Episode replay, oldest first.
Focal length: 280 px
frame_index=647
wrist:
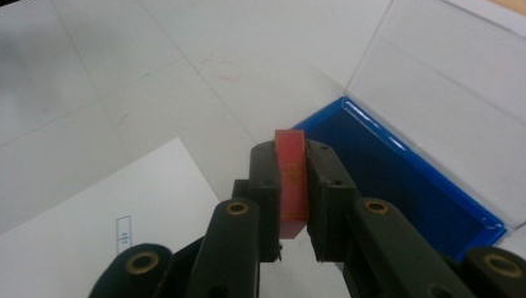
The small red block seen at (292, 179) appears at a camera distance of 0.09 m.
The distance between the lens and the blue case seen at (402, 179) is 0.18 m.
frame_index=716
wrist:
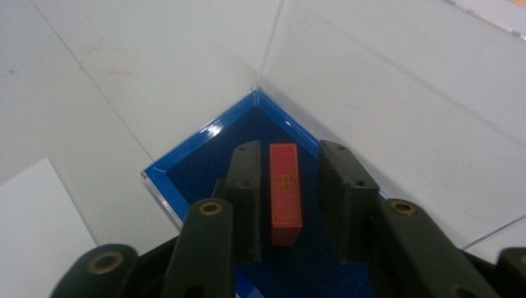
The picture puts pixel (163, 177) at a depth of 0.15 m.
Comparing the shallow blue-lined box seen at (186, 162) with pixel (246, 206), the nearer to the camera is pixel (246, 206).
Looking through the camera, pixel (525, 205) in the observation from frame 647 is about 0.18 m away.
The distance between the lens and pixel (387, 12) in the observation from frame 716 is 0.23 m.
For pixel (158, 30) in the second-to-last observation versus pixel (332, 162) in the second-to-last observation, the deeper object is pixel (158, 30) in the second-to-last observation.
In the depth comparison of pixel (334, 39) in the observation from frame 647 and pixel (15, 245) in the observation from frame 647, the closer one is pixel (15, 245) in the observation from frame 647.
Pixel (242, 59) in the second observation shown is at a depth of 0.21 m.
